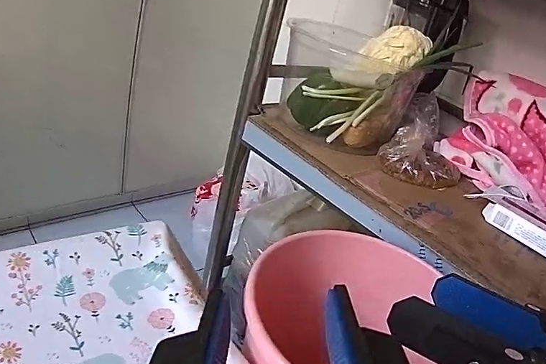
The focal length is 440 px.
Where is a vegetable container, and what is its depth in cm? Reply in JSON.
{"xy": [341, 79], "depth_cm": 59.4}
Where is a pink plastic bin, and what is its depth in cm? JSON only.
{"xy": [289, 280], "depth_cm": 43.6}
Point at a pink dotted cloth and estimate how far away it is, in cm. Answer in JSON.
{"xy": [525, 138], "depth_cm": 63.4}
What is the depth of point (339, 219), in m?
0.81
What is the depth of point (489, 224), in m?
0.55
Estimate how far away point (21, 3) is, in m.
0.75
